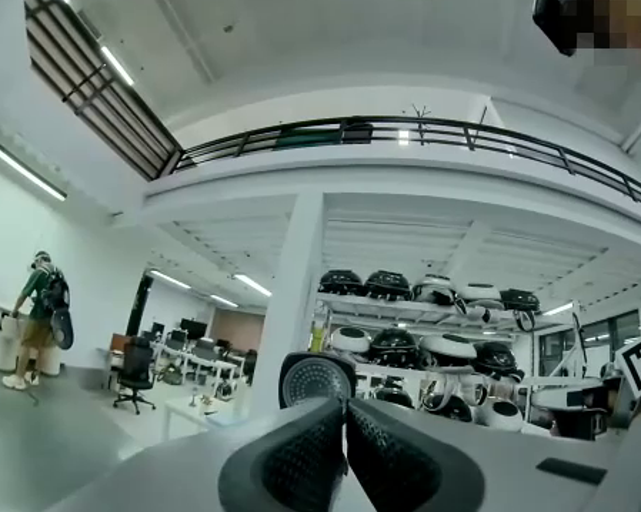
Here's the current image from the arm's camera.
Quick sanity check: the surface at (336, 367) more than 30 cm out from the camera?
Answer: yes
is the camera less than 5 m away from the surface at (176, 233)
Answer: yes
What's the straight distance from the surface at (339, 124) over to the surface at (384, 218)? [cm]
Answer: 133.4 cm
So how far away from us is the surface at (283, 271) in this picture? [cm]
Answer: 147.9 cm
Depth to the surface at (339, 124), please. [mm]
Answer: 2544 mm
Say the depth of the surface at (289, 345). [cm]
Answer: 123.3 cm
